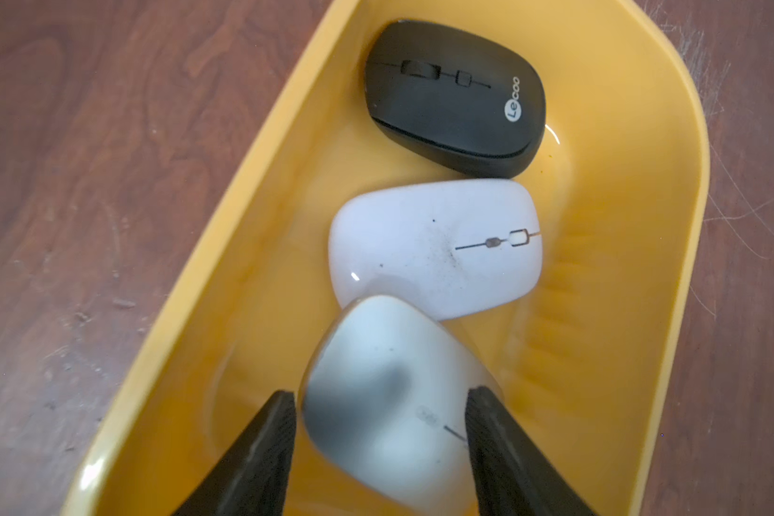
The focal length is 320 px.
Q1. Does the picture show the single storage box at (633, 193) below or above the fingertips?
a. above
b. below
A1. a.

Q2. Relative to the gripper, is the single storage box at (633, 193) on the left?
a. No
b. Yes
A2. a.

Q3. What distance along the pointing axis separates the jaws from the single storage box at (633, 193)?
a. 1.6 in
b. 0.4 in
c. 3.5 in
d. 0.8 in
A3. c.

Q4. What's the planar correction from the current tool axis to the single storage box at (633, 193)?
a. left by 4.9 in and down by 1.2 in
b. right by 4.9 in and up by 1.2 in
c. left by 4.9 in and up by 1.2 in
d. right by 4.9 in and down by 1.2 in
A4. b.

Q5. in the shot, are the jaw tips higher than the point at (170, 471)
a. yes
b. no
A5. a.

